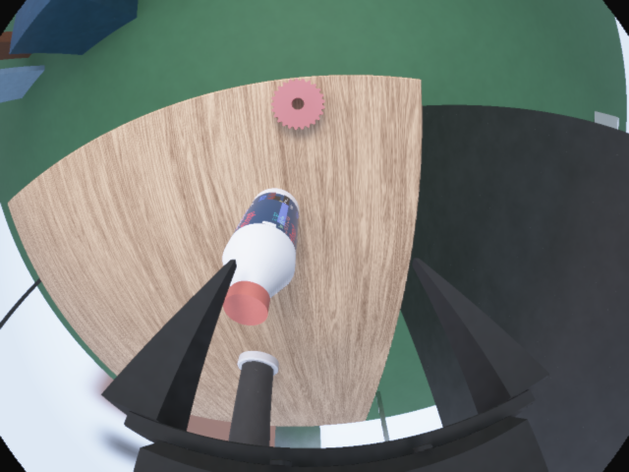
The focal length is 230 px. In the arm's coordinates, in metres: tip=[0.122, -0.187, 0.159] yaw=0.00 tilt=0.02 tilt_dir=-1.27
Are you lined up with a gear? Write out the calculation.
Gear: pixel (292, 94)
Going straight down, the gripper lands at: (317, 185)
Gap right in the image ≈ -0.027 m
Gap up in the image ≈ 0.106 m
Image right, in the arm's axes = (cos(yaw), sin(yaw)) = (cos(0.00), sin(0.00)) = (1.000, 0.000)
Image up, in the arm's axes = (-sin(yaw), cos(yaw)) = (0.000, 1.000)
Move = gap right * image right + gap up * image up = -0.027 * (1.000, 0.000) + 0.106 * (0.000, 1.000) = (-0.027, 0.106) m
Goal = tip + move = (0.122, -0.187) + (-0.027, 0.106) = (0.095, -0.081) m
Length of the move = sqrt((-0.027)^2 + 0.106^2) = 0.109 m
Lined up (within 0.02 m)? 0.109 >= 0.02, so no
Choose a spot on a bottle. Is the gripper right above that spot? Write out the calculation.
Bottle: pixel (261, 256)
Going straight down, the gripper lands at: (317, 185)
Gap right in the image ≈ -0.044 m
Gap up in the image ≈ -0.012 m
Image right, in the arm's axes = (cos(yaw), sin(yaw)) = (cos(0.00), sin(0.00)) = (1.000, 0.000)
Image up, in the arm's axes = (-sin(yaw), cos(yaw)) = (0.000, 1.000)
Move = gap right * image right + gap up * image up = -0.044 * (1.000, 0.000) + (-0.012) * (0.000, 1.000) = (-0.044, -0.012) m
Goal = tip + move = (0.122, -0.187) + (-0.044, -0.012) = (0.078, -0.199) m
Length of the move = sqrt((-0.044)^2 + (-0.012)^2) = 0.046 m
Lined up (within 0.02 m)? 0.046 >= 0.02, so no
